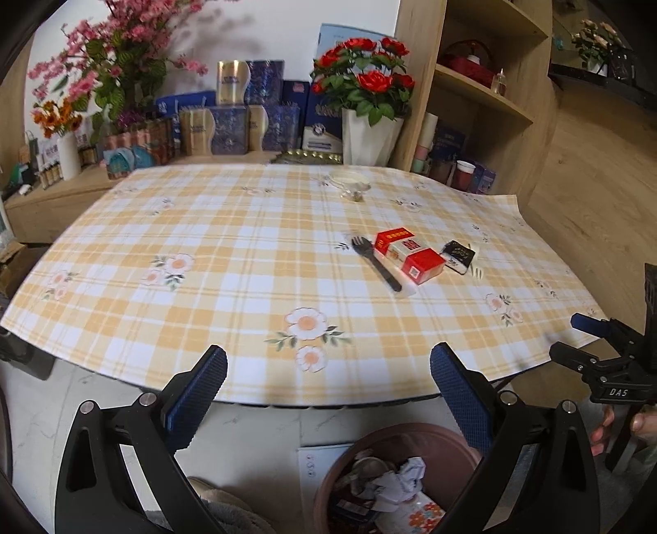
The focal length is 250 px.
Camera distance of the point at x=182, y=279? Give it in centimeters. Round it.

25 cm

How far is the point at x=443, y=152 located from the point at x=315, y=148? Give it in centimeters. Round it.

51 cm

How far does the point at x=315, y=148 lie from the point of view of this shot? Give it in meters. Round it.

0.83 m

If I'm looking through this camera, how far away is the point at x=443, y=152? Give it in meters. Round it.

0.86 m

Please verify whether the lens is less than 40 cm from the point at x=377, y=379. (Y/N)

Y

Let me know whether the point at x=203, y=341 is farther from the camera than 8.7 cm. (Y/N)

Y

